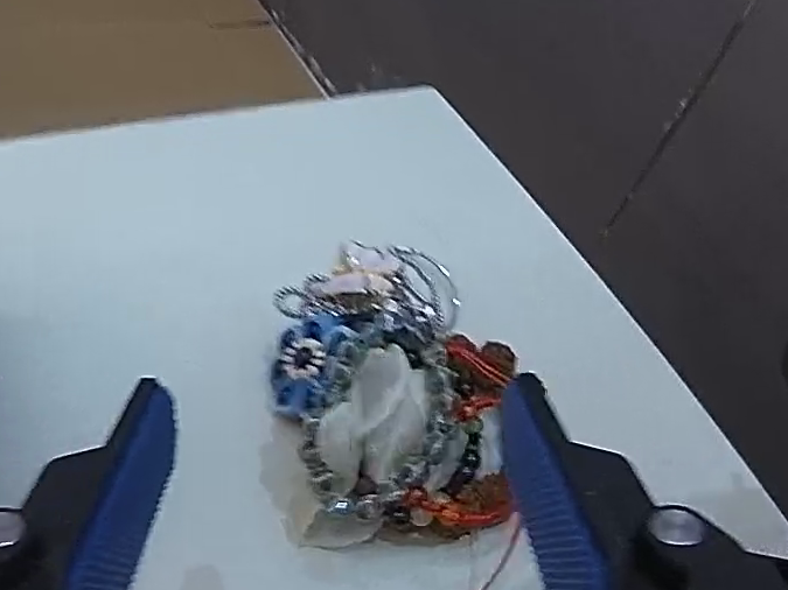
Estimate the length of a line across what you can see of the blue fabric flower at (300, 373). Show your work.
Physical size: about 4.2 cm
Edges: (283, 415), (327, 313)
Apparent size = sqrt((327 - 283)^2 + (415 - 313)^2) = 111 px
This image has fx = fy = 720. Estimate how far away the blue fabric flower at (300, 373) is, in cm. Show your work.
Depth = focal length * physical size / apparent size = 720 * 4.2 / 111 = 27.2 cm
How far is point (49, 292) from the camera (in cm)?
26.5
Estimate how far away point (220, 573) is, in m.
0.208
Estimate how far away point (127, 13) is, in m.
1.247
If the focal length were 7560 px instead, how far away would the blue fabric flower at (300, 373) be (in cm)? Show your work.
Depth = focal length * physical size / apparent size = 7560 * 4.2 / 111 = 286.1 cm
